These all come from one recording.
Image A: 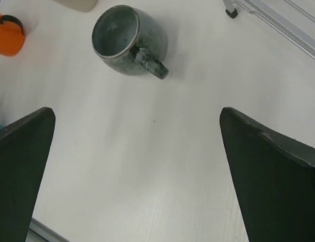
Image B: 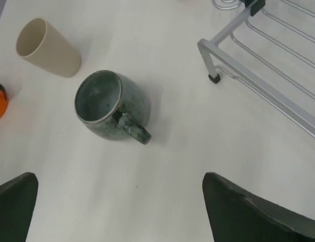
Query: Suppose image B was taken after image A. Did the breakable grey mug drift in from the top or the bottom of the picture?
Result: the top
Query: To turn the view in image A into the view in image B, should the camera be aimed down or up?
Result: up
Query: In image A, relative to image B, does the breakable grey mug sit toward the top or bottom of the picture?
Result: top
